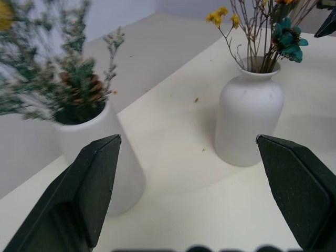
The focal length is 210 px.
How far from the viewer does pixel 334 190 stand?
5.9 cm

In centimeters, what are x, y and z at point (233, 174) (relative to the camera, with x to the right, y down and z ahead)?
(8.9, 6.4, 28.0)

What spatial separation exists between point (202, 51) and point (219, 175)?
0.395 metres

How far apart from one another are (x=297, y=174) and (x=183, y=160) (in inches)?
9.22

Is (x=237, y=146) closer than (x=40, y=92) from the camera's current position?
No

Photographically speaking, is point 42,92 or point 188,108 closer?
point 42,92

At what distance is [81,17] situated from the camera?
15.1cm

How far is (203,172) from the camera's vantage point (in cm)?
28.5

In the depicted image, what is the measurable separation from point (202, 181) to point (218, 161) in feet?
0.136

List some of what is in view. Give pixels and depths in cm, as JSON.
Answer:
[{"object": "table", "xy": [183, 174], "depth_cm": 28.6}]

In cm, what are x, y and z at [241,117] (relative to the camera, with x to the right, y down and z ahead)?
(8.6, -1.2, 24.1)

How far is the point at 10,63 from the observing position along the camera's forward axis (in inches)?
5.27

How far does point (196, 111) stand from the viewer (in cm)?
37.8

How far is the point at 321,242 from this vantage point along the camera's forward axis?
6.3 centimetres

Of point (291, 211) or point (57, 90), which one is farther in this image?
point (57, 90)

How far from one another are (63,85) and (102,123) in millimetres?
42

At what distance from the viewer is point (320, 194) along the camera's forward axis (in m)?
0.061

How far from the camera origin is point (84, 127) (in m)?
0.171
